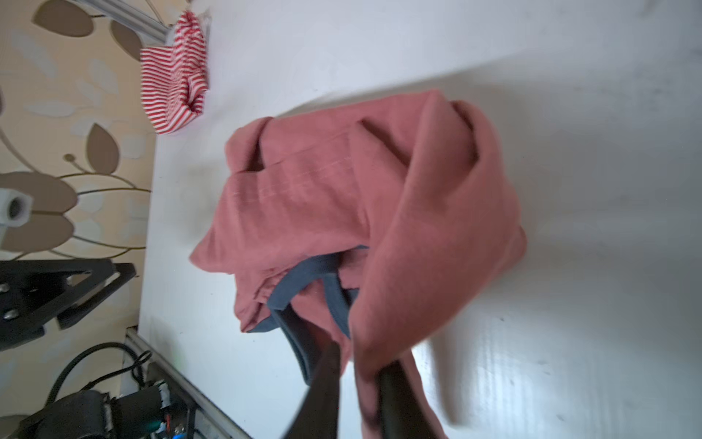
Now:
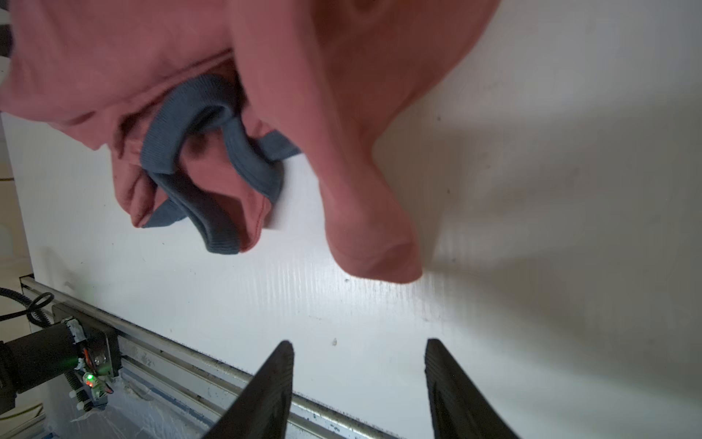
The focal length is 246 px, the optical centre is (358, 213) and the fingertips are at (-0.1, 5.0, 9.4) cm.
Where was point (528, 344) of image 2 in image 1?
out of view
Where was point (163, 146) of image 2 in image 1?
[284, 295]
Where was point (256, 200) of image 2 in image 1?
[345, 344]
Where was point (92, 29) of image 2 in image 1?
[265, 235]
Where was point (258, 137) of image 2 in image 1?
[349, 289]
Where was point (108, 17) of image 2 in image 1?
[278, 234]
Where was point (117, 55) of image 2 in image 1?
[277, 253]
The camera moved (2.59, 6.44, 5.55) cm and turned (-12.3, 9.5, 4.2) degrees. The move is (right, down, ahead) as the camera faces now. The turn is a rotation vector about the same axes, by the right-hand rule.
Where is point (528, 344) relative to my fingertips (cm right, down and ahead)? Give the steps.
Match in image 1: out of view, so can't triangulate
Estimated depth ≈ 11.5 cm
Right of the camera ≈ 7.9 cm
Down from the camera ≈ 5.7 cm
Offset = (right, down, depth) - fingertips = (7.9, 5.7, 11.5) - (-0.1, 5.0, 9.4) = (8.0, 0.7, 2.1) cm
Between the fingers? no
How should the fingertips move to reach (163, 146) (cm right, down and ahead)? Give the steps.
Match in image 1: (284, 295)
Lens distortion: small, but non-square pixels can throw off triangulation
Estimated depth ≈ 15.1 cm
Right of the camera ≈ -12.0 cm
Down from the camera ≈ -3.9 cm
Offset = (right, down, depth) - fingertips = (-12.0, -3.9, 15.1) - (-0.1, 5.0, 9.4) = (-11.9, -8.9, 5.7) cm
Between the fingers? no
